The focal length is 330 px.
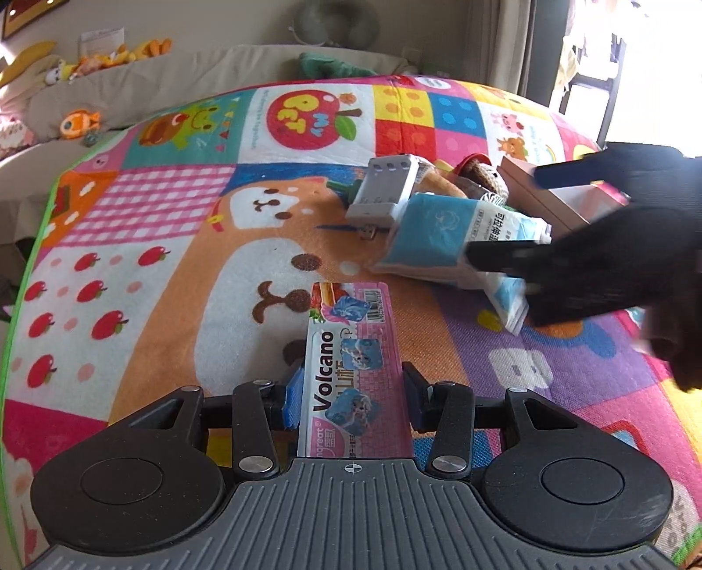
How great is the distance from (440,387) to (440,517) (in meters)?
0.056

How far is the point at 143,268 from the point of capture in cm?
23.6

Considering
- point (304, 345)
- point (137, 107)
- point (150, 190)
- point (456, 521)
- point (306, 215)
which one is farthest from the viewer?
point (137, 107)

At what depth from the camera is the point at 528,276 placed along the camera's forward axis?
0.135 m

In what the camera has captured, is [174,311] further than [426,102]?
No

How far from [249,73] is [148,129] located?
0.710 metres

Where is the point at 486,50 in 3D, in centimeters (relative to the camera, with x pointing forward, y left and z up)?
(75.6, -41.9, 74.3)

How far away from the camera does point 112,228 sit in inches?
11.55

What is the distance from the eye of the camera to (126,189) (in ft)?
1.183

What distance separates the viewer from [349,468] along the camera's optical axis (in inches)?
2.39

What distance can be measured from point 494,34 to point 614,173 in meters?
0.926

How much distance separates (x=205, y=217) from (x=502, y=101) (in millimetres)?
584

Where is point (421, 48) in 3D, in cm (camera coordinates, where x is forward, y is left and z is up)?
(106.6, -28.8, 99.9)

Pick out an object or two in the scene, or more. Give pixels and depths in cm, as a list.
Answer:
- play mat (176,246): 26.3 cm
- pink Volcano box (356,364): 13.9 cm

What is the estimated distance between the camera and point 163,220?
0.994 feet

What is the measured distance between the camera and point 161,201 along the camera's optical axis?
1.122 feet

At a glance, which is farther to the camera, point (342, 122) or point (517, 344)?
point (342, 122)

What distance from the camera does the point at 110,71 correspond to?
836 millimetres
